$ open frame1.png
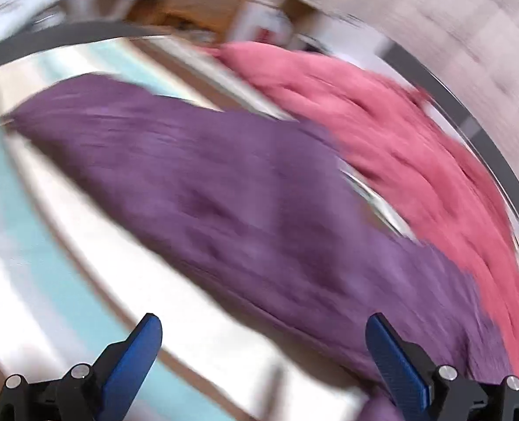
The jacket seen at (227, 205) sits 157 millimetres from the camera.
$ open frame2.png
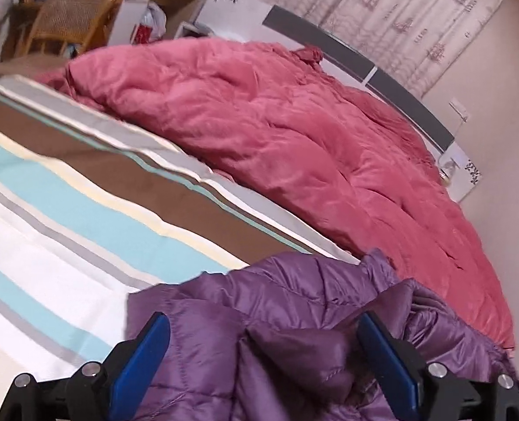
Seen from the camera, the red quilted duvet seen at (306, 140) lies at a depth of 516 millimetres.
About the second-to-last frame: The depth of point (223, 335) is 134 millimetres.
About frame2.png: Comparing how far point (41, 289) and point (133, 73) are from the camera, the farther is point (133, 73).
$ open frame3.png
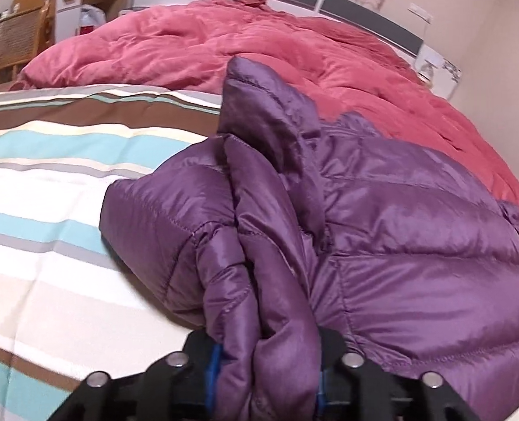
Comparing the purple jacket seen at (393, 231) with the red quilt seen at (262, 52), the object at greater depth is the red quilt.
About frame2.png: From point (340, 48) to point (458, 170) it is 1467 millimetres.
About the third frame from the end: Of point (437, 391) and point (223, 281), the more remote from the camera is point (223, 281).
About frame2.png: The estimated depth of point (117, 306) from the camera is 152 millimetres.
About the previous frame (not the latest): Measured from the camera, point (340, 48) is 1721 millimetres away.
